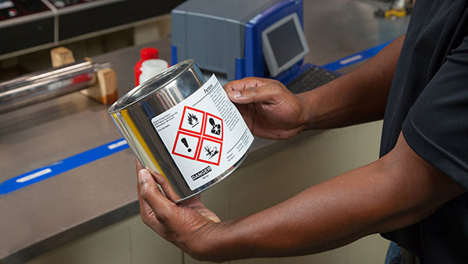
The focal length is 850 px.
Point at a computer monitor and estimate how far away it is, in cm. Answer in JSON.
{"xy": [284, 44], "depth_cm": 211.9}
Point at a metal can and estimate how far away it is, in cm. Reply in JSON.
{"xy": [175, 129], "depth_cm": 137.3}
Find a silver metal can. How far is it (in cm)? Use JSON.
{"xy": [144, 129], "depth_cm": 138.6}
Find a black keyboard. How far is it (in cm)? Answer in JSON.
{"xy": [311, 80], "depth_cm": 216.9}
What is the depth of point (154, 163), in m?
1.418
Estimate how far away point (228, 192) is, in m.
1.950
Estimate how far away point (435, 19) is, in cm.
136.3
